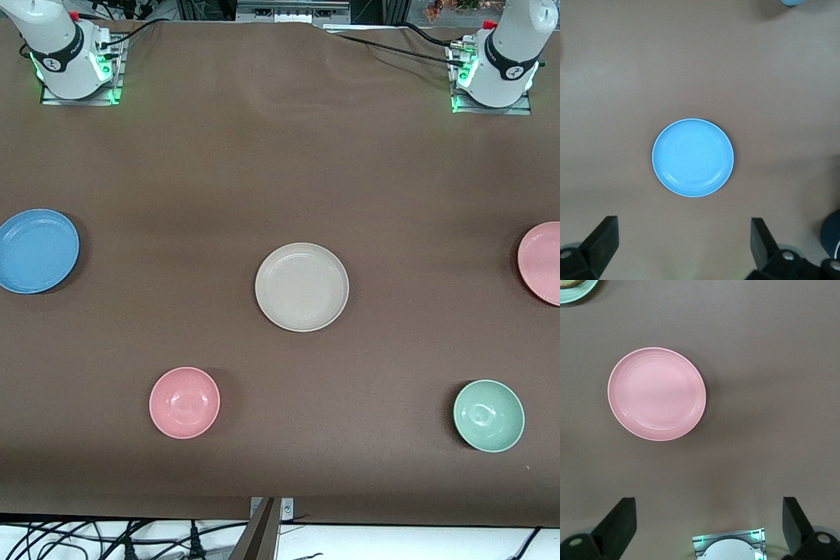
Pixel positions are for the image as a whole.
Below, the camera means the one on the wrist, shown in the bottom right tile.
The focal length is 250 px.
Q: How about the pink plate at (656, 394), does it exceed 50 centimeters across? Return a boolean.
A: false
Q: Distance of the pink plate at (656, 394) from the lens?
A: 529 millimeters
